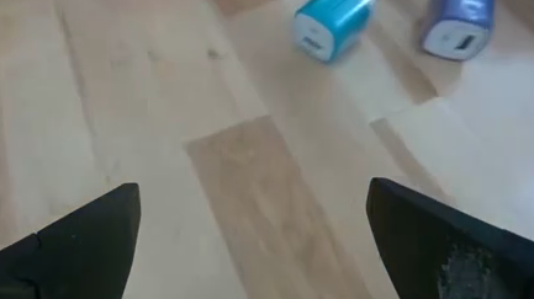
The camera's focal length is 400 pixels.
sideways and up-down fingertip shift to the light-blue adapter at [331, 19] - 4 centimetres to the right, 4 centimetres up
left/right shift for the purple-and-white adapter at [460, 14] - 11 centimetres to the right
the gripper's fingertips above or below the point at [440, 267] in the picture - above
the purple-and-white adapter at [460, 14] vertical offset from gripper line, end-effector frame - 4 centimetres up
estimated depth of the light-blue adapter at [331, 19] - 20 centimetres
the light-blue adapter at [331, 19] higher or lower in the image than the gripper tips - higher
